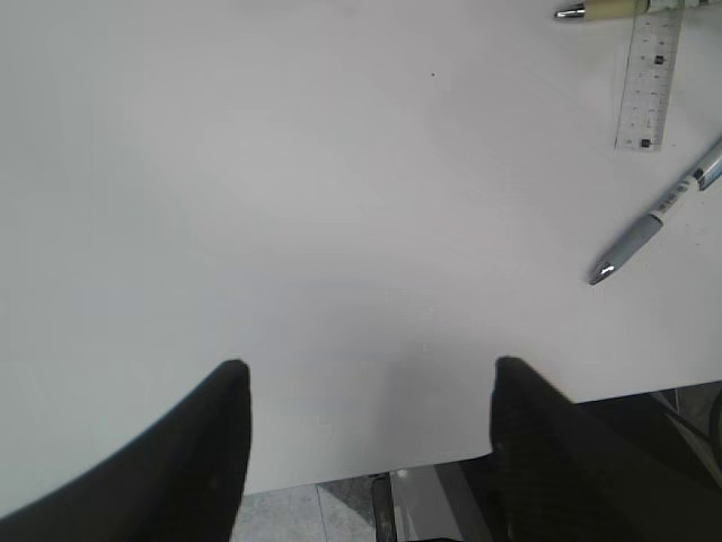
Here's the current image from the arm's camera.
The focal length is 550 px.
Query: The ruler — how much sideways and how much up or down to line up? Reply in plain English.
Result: 17.8 centimetres right and 7.5 centimetres up to line up with the ruler.
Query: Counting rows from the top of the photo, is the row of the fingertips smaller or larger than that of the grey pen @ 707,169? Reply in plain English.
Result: The row number is larger for the fingertips.
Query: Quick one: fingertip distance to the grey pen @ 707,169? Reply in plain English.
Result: 31.9 centimetres.
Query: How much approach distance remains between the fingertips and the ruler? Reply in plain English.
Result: That'd be 27.3 centimetres.
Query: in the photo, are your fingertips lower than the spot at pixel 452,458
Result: No.
